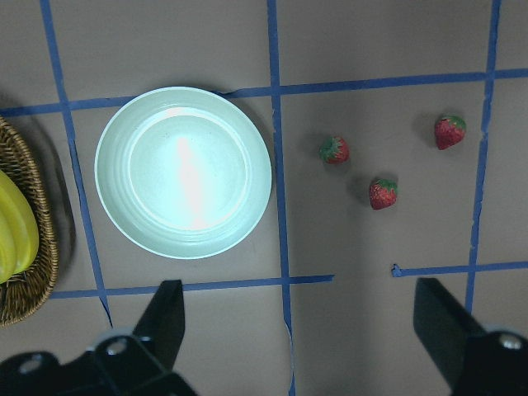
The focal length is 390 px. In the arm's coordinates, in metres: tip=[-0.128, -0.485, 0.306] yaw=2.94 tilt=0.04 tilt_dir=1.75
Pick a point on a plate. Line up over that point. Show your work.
Plate: pixel (184, 168)
Where the gripper would land: (281, 165)
Gap right in the picture ≈ -0.112 m
Gap up in the picture ≈ 0.000 m
Picture right, in the arm's axes = (cos(yaw), sin(yaw)) = (cos(2.94), sin(2.94)) = (-0.980, 0.200)
Picture up, in the arm's axes = (-sin(yaw), cos(yaw)) = (-0.200, -0.980)
Move = gap right × picture right + gap up × picture up = -0.112 × (-0.980, 0.200) + 0.000 × (-0.200, -0.980) = (0.110, -0.022) m
Goal = tip + move = (-0.128, -0.485) + (0.110, -0.022) = (-0.018, -0.507) m
Length of the move = √(0.110² + (-0.022)²) = 0.112 m
Already lined up (within 0.02 m)? 0.112 ≥ 0.02, so no
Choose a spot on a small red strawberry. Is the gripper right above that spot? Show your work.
Small red strawberry: pixel (450, 129)
Where the gripper would land: (281, 165)
Gap right in the picture ≈ 0.182 m
Gap up in the picture ≈ 0.041 m
Picture right, in the arm's axes = (cos(yaw), sin(yaw)) = (cos(2.94), sin(2.94)) = (-0.980, 0.200)
Picture up, in the arm's axes = (-sin(yaw), cos(yaw)) = (-0.200, -0.980)
Move = gap right × picture right + gap up × picture up = 0.182 × (-0.980, 0.200) + 0.041 × (-0.200, -0.980) = (-0.187, -0.004) m
Goal = tip + move = (-0.128, -0.485) + (-0.187, -0.004) = (-0.315, -0.489) m
Length of the move = √((-0.187)² + (-0.004)²) = 0.187 m
Lined up (within 0.02 m)? 0.187 ≥ 0.02, so no
